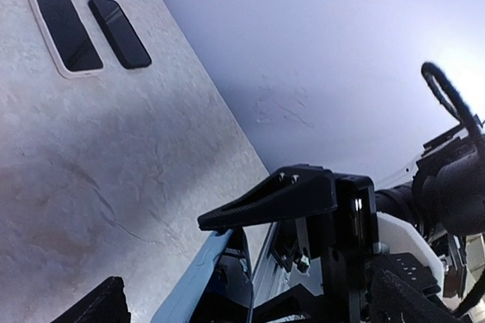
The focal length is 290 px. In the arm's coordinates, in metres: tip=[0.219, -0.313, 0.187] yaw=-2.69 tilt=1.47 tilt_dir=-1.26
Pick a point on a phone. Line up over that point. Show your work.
Phone: pixel (127, 46)
Spot straight below the gripper: (198, 308)
Error right in the picture ~ -0.098 m
Error up in the picture ~ 0.394 m
Picture right, in the arm's axes = (cos(yaw), sin(yaw)) = (cos(-2.69), sin(-2.69)) = (-0.900, -0.436)
Picture up, in the arm's axes = (-sin(yaw), cos(yaw)) = (0.436, -0.900)
Move = error right * picture right + error up * picture up = -0.098 * (-0.900, -0.436) + 0.394 * (0.436, -0.900) = (0.260, -0.312) m
New position = tip + move = (0.219, -0.313) + (0.260, -0.312) = (0.479, -0.625) m
Length of the move = sqrt(0.260**2 + (-0.312)**2) = 0.406 m
Lined up to begin with (within 0.02 m)? 0.406 >= 0.02, so no
